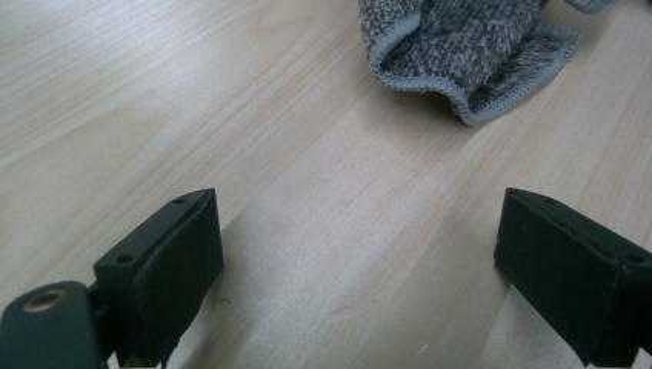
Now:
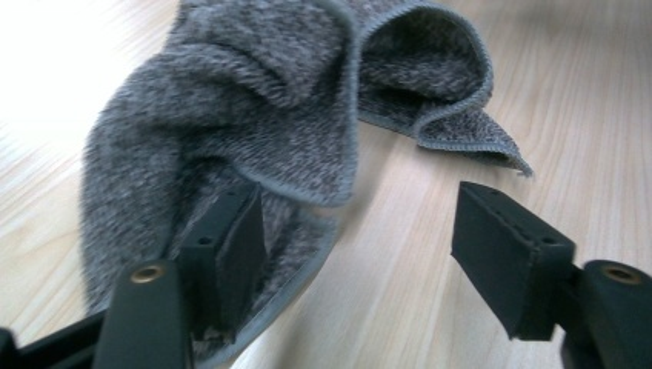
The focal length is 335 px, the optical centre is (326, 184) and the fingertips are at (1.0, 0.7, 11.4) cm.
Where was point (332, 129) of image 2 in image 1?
out of view
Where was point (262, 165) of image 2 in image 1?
out of view
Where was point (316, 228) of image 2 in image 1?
[553, 40]
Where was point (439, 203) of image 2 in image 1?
out of view
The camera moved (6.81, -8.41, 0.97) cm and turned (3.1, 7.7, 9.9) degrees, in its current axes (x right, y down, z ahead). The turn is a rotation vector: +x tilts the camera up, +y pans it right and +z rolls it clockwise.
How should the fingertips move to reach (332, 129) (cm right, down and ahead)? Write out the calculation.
Match in image 1: out of view, so can't triangulate
Estimated depth ≈ 13.4 cm
Right of the camera = (x − centre x) × depth ÷ focal length = (332 − 326) × 13.4 ÷ 335 = 0.2 cm
Down from the camera = (y − centre y) × depth ÷ focal length = (129 − 184) × 13.4 ÷ 335 = -2.2 cm
From the fingertips = (right, down, depth) − fingertips = (0.2, -2.2, 13.4) − (1.0, 0.7, 11.4) = (-0.8, -2.9, 2.0) cm
Between the fingers? no
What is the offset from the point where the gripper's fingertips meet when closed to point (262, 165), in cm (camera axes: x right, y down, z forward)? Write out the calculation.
Match in image 1: out of view, so can't triangulate
Estimated depth ≈ 14.0 cm
Right of the camera = (x − centre x) × depth ÷ focal length = (262 − 326) × 14.0 ÷ 335 = -2.7 cm
Down from the camera = (y − centre y) × depth ÷ focal length = (165 − 184) × 14.0 ÷ 335 = -0.8 cm
From the fingertips = (right, down, depth) − fingertips = (-2.7, -0.8, 14.0) − (1.0, 0.7, 11.4) = (-3.7, -1.5, 2.6) cm
Between the fingers? no
